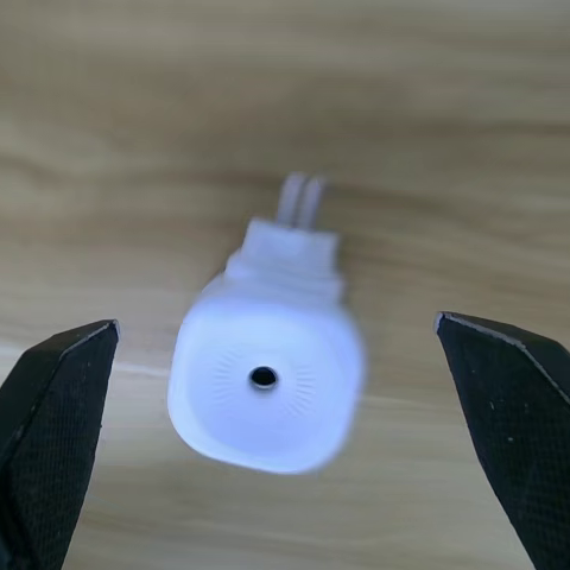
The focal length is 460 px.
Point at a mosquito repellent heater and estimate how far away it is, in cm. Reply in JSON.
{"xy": [270, 367], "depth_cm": 12.2}
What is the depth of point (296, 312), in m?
0.119
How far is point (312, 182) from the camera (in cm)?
14.8
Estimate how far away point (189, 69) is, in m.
0.149
